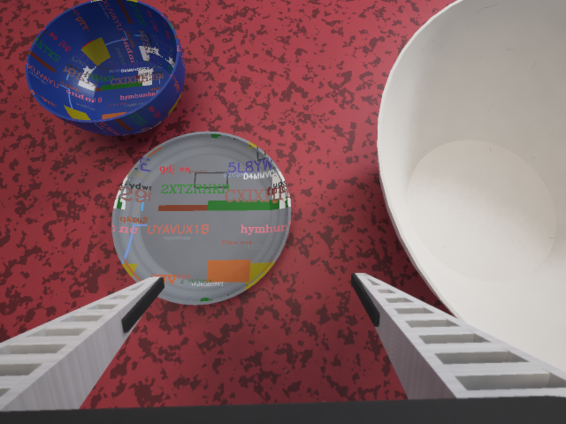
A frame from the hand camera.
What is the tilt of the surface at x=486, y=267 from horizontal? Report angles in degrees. roughly 0°
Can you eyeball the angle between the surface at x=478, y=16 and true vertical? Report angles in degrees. roughly 23°
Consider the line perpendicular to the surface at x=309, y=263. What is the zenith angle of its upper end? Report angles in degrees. roughly 0°
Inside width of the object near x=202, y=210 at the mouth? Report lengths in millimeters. roughly 131 mm
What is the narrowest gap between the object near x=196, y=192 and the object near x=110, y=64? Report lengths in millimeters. roughly 14 mm
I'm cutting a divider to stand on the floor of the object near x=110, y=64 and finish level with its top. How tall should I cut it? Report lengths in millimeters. roughly 42 mm
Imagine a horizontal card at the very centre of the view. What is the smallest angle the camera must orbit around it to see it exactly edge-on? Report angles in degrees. roughly 76°
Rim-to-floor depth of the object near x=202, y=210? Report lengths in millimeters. roughly 10 mm
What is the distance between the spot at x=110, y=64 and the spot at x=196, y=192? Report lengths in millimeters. roughly 145 mm
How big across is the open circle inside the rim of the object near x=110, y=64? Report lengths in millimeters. roughly 106 mm
